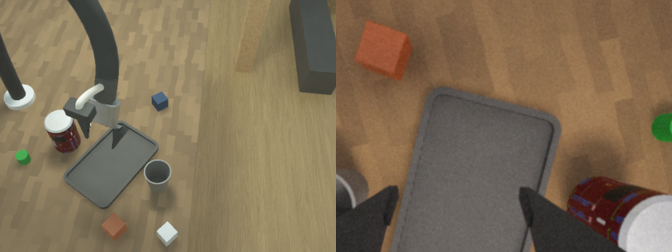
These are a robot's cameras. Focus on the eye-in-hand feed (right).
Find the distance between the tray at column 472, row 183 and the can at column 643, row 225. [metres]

0.166

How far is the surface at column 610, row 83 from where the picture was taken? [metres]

0.355

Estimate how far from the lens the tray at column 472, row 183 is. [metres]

0.317

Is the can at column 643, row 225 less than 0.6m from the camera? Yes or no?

yes

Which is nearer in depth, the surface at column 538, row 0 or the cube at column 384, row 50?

cube at column 384, row 50

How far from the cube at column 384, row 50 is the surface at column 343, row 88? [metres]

0.074

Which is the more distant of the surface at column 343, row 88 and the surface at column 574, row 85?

surface at column 574, row 85

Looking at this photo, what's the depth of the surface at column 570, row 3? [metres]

0.348

